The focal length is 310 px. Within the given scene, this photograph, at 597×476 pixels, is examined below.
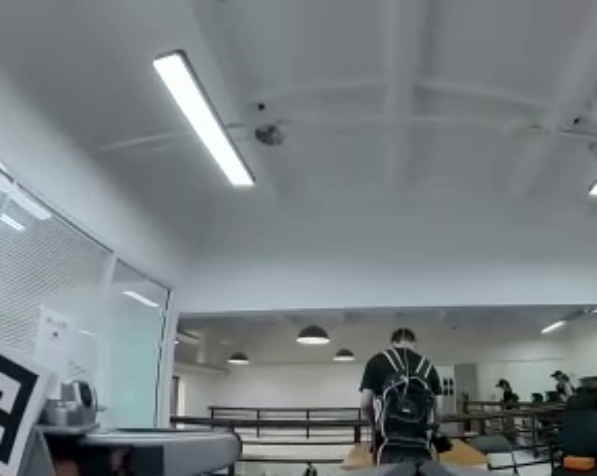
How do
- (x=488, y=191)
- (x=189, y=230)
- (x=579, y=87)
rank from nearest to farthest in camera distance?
(x=579, y=87), (x=488, y=191), (x=189, y=230)

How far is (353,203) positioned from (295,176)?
2.533 ft

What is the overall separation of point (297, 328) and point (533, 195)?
11.908ft

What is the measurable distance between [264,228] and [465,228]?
92.08 inches

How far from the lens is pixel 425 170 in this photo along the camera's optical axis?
3411 mm

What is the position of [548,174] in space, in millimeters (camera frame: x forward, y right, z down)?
(2820, 2691, -885)

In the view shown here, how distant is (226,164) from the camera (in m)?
2.551

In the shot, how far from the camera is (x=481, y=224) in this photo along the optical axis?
320.0 centimetres

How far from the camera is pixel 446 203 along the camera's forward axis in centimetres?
343.6

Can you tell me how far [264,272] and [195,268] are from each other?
2.922ft

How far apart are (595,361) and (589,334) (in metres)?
0.447

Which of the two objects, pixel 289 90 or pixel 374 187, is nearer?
pixel 289 90

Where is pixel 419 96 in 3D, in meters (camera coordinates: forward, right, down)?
(2.756, 1.023, -1.369)

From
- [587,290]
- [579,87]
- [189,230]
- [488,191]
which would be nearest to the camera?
[579,87]

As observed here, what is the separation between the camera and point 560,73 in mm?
2003

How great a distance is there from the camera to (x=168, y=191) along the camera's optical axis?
3.889m

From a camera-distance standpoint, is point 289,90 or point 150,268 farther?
point 150,268

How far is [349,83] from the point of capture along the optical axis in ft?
9.178

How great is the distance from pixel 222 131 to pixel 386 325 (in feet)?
10.131

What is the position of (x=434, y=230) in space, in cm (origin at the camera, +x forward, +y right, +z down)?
(332.5, 148.8, -12.7)

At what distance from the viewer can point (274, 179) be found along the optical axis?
12.733 feet

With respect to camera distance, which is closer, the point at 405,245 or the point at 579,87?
the point at 579,87

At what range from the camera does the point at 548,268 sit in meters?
2.735
